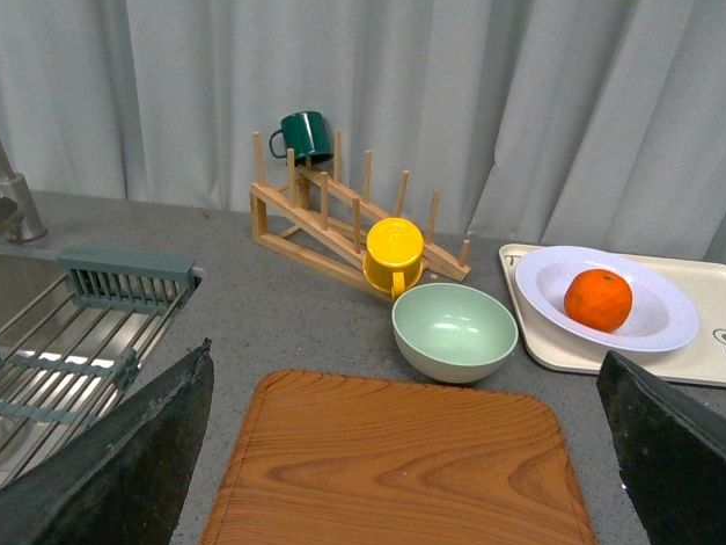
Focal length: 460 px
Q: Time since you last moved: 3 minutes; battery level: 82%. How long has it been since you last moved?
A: It has been 3 minutes since I last moved.
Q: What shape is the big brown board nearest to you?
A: Rectangular with rounded corners
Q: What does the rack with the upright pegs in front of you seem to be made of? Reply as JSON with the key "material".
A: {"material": "wood"}
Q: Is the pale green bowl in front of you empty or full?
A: Empty
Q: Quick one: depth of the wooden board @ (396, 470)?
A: Depth: 40.4 cm.
